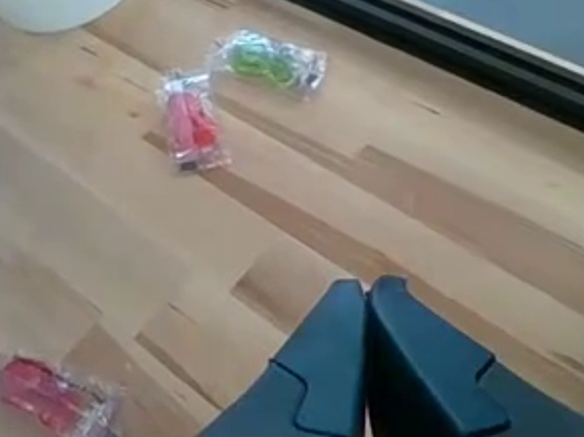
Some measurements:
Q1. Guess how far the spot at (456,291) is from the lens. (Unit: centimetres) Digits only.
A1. 31.3

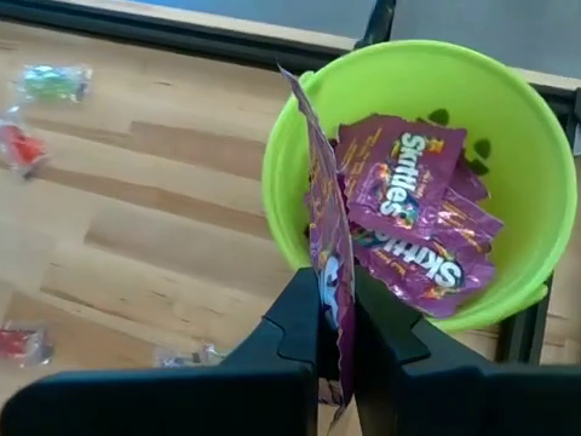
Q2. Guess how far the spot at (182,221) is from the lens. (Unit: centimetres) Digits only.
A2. 32.2

